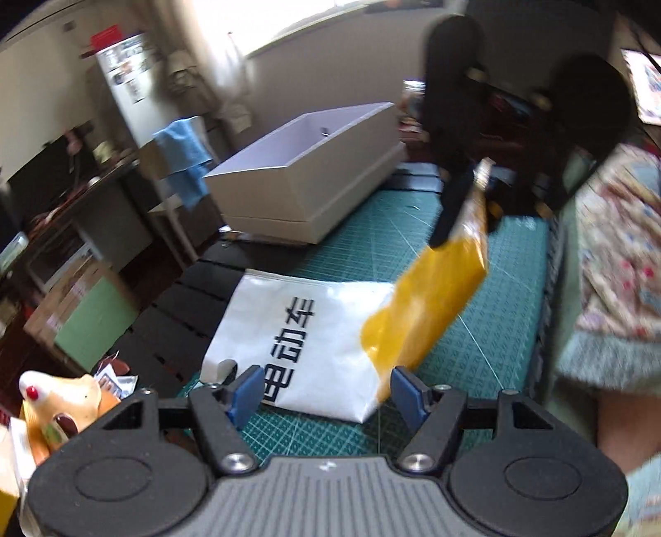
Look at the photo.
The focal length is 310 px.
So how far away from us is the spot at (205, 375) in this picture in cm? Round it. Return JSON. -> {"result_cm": 29}
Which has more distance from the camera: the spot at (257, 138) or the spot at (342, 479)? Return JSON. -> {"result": "spot at (257, 138)"}
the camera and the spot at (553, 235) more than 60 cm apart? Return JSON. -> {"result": false}
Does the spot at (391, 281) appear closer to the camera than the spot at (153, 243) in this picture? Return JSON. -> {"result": true}
